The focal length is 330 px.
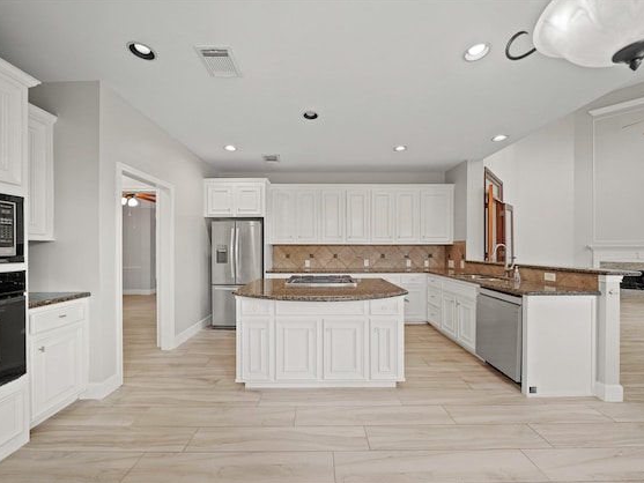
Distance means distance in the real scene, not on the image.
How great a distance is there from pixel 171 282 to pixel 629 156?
29.7 feet

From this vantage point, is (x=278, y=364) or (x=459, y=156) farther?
(x=459, y=156)

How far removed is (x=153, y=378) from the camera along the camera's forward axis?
3194 mm

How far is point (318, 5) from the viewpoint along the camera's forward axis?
1849mm

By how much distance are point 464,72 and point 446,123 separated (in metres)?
1.14

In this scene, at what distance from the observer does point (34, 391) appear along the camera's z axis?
7.21 feet

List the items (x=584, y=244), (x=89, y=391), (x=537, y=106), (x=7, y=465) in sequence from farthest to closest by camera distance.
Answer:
1. (x=584, y=244)
2. (x=537, y=106)
3. (x=89, y=391)
4. (x=7, y=465)

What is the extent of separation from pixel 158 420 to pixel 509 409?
2.67 metres

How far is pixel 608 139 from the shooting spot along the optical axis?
7184 millimetres

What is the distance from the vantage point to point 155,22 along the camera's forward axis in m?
1.98

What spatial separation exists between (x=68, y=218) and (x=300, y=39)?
7.64 ft

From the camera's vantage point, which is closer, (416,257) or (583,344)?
(583,344)

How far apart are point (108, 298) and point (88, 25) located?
6.65 feet

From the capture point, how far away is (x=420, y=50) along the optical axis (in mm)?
2285

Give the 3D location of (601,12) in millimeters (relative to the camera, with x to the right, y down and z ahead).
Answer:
(900, -739, 1086)

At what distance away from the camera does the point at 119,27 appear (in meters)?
2.02

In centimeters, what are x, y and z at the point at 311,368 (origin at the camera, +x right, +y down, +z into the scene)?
(-9, 112, 293)

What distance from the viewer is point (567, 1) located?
113 centimetres

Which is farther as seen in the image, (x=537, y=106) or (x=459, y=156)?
(x=459, y=156)

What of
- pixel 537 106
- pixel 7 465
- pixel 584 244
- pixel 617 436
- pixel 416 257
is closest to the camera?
pixel 7 465

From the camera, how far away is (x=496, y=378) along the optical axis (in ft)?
10.6

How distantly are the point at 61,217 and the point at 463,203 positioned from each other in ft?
17.2

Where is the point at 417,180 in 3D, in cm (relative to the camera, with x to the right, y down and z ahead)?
(177, -112, 617)
